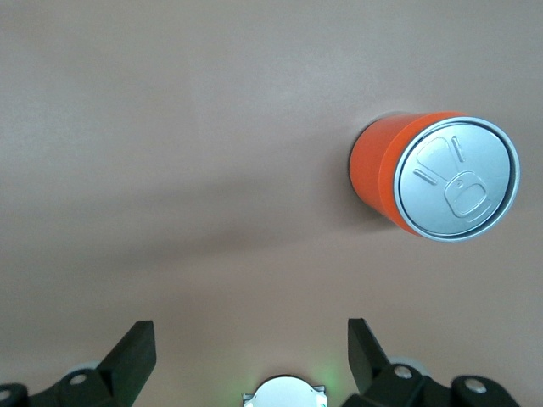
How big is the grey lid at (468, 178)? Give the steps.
Real size ≈ 16.8 cm
Edge pixels: (394, 178), (518, 178)
Size in the image = 518 - 394 = 124 px
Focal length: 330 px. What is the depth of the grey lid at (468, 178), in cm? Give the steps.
Depth = focal length · real size / size in the image = 330 · 16.8 / 124 = 44.7 cm
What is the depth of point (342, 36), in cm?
56.2
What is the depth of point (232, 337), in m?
0.696
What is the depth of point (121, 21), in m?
0.548
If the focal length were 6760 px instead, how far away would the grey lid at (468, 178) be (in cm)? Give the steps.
Depth = focal length · real size / size in the image = 6760 · 16.8 / 124 = 915.9 cm
